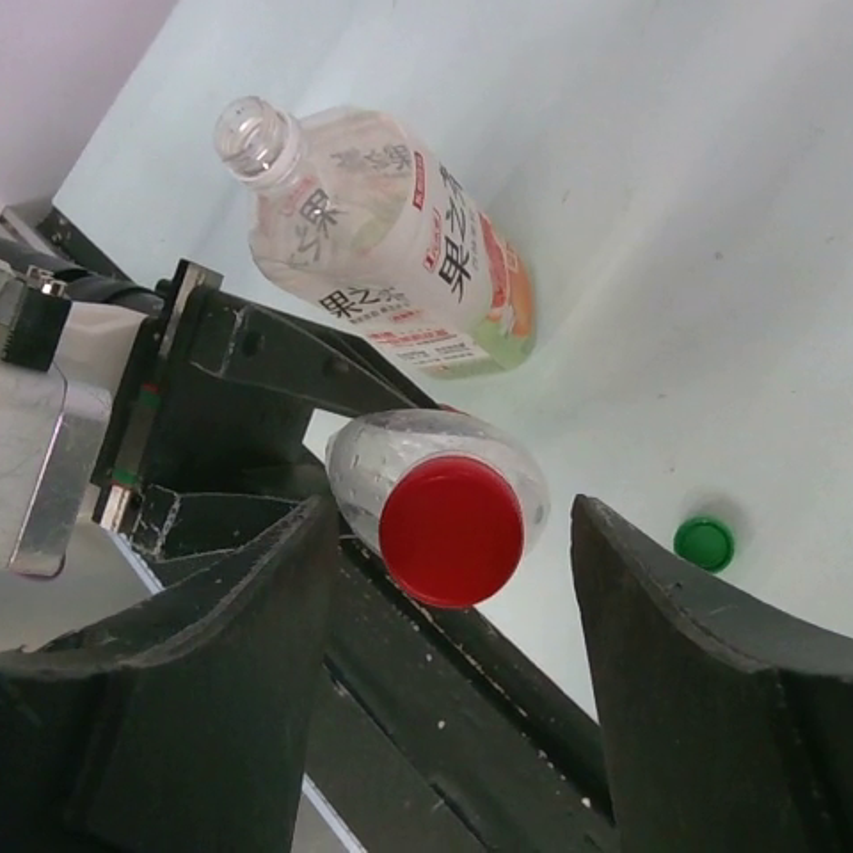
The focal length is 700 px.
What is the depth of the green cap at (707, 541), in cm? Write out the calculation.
Real size: about 2.9 cm
Edge pixels: (680, 528), (732, 554)
Size in pixels = sqrt((732 - 680)^2 + (554 - 528)^2) = 58 px
Distance from the camera = focal length * real size / size in pixels = 700 * 2.9 / 58 = 35.0 cm
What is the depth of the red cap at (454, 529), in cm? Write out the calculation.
Real size: about 3.2 cm
Edge pixels: (400, 585), (504, 480)
Size in pixels = sqrt((504 - 400)^2 + (585 - 480)^2) = 148 px
Distance from the camera = focal length * real size / size in pixels = 700 * 3.2 / 148 = 15.1 cm
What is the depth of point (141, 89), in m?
0.650
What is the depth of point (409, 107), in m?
0.510
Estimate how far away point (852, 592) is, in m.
0.334
